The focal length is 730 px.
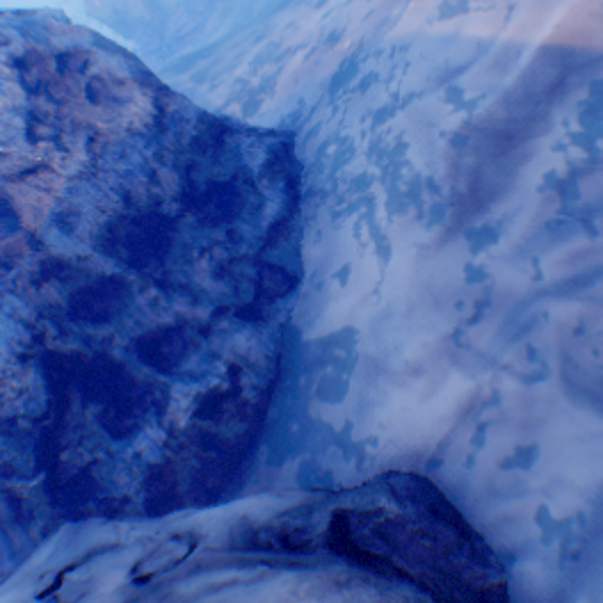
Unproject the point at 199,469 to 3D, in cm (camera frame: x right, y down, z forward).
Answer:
(-70, 117, 566)

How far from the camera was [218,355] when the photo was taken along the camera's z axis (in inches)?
225

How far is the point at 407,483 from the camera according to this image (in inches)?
188

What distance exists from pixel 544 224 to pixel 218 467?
2.99 metres

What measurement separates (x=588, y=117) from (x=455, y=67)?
132 centimetres

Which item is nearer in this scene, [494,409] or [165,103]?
[494,409]

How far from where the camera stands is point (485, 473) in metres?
4.64

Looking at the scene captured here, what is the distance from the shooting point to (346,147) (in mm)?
6399

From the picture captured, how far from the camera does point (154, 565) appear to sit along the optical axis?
13.2ft

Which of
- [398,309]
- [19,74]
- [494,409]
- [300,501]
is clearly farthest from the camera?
[19,74]

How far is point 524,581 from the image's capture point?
4322mm

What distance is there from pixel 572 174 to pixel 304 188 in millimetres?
2382

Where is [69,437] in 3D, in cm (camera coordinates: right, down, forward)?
(-159, 90, 553)

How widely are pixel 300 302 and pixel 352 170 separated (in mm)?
1243

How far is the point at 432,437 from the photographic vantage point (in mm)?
4907

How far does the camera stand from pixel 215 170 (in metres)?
6.50

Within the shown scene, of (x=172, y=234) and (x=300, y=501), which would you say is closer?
(x=300, y=501)

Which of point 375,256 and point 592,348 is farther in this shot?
point 375,256

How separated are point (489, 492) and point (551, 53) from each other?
3.37 metres

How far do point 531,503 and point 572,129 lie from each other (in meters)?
2.68

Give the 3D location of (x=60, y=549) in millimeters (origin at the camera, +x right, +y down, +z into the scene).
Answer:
(-1312, 1333, 4492)

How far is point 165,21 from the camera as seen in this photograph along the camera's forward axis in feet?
59.7

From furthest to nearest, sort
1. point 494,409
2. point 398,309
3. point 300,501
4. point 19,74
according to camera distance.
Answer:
1. point 19,74
2. point 398,309
3. point 494,409
4. point 300,501
